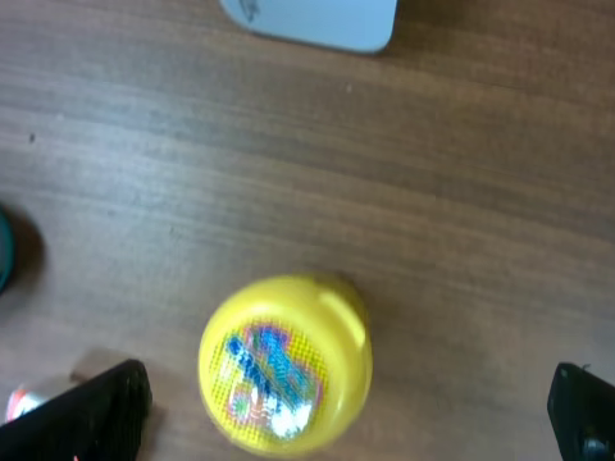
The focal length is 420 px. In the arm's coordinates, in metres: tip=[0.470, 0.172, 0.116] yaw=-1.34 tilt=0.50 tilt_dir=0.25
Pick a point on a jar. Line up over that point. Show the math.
Jar: at (285, 364)
Spot straight below the gripper: (350, 351)
Error right in the picture ≈ -0.019 m
Error up in the picture ≈ -0.004 m
Picture right, in the arm's axes = (cos(yaw), sin(yaw)) = (cos(-1.34), sin(-1.34)) = (0.229, -0.973)
Picture up, in the arm's axes = (-sin(yaw), cos(yaw)) = (0.973, 0.229)
Move = error right × picture right + error up × picture up = -0.019 × (0.229, -0.973) + (-0.004) × (0.973, 0.229) = (-0.008, 0.018) m
Goal = tip + move = (0.470, 0.172) + (-0.008, 0.018) = (0.462, 0.190) m
Distance to move = √((-0.008)² + 0.018²) = 0.01970 m
Lined up to begin with (within 0.02 m)? 0.01970 < 0.02, so yes
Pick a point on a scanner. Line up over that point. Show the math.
Scanner: at (315, 18)
Spot straight below the gripper: (350, 351)
Error right in the picture ≈ -0.018 m
Error up in the picture ≈ 0.143 m
Picture right, in the arm's axes = (cos(yaw), sin(yaw)) = (cos(-1.34), sin(-1.34)) = (0.229, -0.973)
Picture up, in the arm's axes = (-sin(yaw), cos(yaw)) = (0.973, 0.229)
Move = error right × picture right + error up × picture up = -0.018 × (0.229, -0.973) + 0.143 × (0.973, 0.229) = (0.135, 0.050) m
Goal = tip + move = (0.470, 0.172) + (0.135, 0.050) = (0.605, 0.222) m
Distance to move = √(0.135² + 0.050²) = 0.144 m
Lined up to begin with (within 0.02 m)? 0.144 ≥ 0.02, so no
